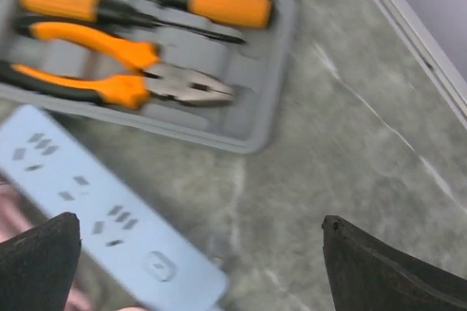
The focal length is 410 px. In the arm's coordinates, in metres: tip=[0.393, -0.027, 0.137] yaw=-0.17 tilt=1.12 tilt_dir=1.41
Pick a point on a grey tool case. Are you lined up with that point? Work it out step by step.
Grey tool case: pixel (204, 132)
Going straight down, the gripper lands at: (214, 248)
Error right in the image ≈ -0.005 m
Error up in the image ≈ 0.071 m
Image right, in the arm's axes = (cos(yaw), sin(yaw)) = (cos(-0.17), sin(-0.17)) = (0.986, -0.169)
Image up, in the arm's axes = (-sin(yaw), cos(yaw)) = (0.169, 0.986)
Move = error right × image right + error up × image up = -0.005 × (0.986, -0.169) + 0.071 × (0.169, 0.986) = (0.007, 0.071) m
Goal = tip + move = (0.393, -0.027) + (0.007, 0.071) = (0.400, 0.044) m
Length of the move = √(0.007² + 0.071²) = 0.071 m
Lined up (within 0.02 m)? 0.071 ≥ 0.02, so no
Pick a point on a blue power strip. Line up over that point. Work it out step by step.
Blue power strip: pixel (109, 222)
Going straight down, the gripper lands at: (214, 248)
Error right in the image ≈ -0.061 m
Error up in the image ≈ 0.014 m
Image right, in the arm's axes = (cos(yaw), sin(yaw)) = (cos(-0.17), sin(-0.17)) = (0.986, -0.169)
Image up, in the arm's axes = (-sin(yaw), cos(yaw)) = (0.169, 0.986)
Move = error right × image right + error up × image up = -0.061 × (0.986, -0.169) + 0.014 × (0.169, 0.986) = (-0.058, 0.024) m
Goal = tip + move = (0.393, -0.027) + (-0.058, 0.024) = (0.335, -0.003) m
Length of the move = √((-0.058)² + 0.024²) = 0.063 m
Lined up before moving (within 0.02 m)? 0.063 ≥ 0.02, so no
